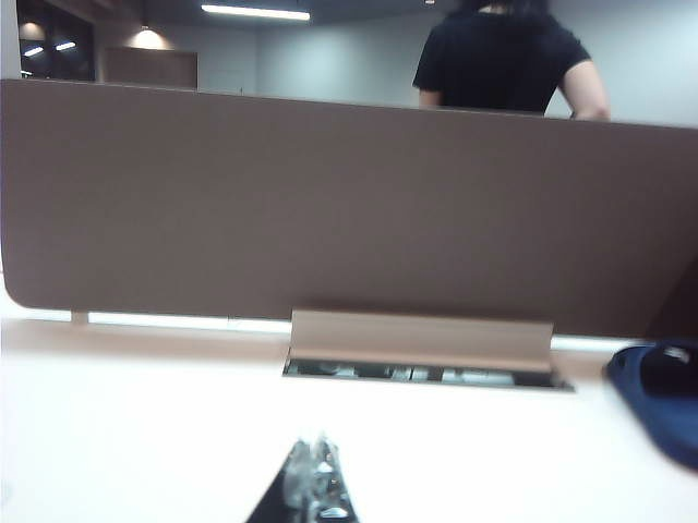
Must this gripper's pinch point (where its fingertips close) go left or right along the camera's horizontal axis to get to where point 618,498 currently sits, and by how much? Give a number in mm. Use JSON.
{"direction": "right", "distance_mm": 248}

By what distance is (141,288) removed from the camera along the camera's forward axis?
71.0 cm

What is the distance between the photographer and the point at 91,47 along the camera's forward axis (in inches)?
188.19

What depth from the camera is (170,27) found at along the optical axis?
4.851 meters

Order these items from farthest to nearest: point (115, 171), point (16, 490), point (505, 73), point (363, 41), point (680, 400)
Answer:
point (363, 41)
point (505, 73)
point (115, 171)
point (680, 400)
point (16, 490)

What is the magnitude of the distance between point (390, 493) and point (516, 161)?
1.490 feet

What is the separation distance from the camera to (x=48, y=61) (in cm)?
448.6

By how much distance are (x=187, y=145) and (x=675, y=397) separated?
698 millimetres

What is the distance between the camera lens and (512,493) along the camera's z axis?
0.448m

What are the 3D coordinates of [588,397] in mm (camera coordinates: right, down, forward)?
(302, 178, 645)

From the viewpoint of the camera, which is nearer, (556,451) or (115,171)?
(556,451)

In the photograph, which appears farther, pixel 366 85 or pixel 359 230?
pixel 366 85

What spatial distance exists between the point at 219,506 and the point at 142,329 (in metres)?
0.413

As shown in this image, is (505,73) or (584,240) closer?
(584,240)

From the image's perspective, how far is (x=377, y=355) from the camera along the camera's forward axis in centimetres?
70.9

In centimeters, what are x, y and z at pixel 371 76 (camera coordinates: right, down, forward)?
(15.6, -177.5, 481.3)

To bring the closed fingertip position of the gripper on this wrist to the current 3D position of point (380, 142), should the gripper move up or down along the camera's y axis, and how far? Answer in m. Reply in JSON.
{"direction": "up", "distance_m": 0.194}

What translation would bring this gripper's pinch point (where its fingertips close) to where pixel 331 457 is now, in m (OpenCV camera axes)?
(-0.014, 0.152, 0.380)

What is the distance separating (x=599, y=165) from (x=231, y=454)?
58.6cm

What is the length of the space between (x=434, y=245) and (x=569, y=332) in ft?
0.823

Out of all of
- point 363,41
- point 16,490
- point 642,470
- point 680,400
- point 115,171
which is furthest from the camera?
point 363,41

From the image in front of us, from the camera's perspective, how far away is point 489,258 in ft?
2.326

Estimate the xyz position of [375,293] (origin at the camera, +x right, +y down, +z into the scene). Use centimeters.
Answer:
(3.0, 4.9, 71.7)

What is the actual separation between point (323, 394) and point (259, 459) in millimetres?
142

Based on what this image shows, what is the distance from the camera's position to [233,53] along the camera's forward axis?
16.109 feet

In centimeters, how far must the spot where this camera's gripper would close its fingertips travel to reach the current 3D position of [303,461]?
40.1

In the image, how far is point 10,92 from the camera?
63.8 cm
